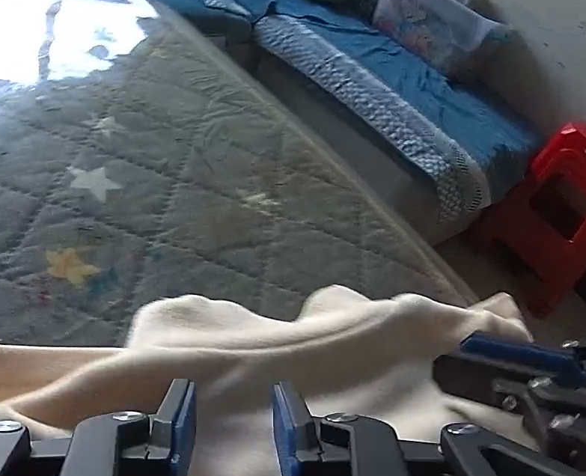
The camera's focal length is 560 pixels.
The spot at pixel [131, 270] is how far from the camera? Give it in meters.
From the viewpoint of this photo, the spot at pixel [131, 270] is 0.233 meters away.
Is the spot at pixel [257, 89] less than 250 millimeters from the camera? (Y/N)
N
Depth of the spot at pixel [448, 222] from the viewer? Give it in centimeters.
The estimated depth of the spot at pixel [448, 222] from the camera is 144.5 centimeters.
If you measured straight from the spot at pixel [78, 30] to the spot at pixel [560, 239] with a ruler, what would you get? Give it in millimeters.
Going straight from the spot at pixel [78, 30] to the spot at pixel [560, 239] covers 1511 millimeters.
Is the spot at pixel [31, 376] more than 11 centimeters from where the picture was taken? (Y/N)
Y
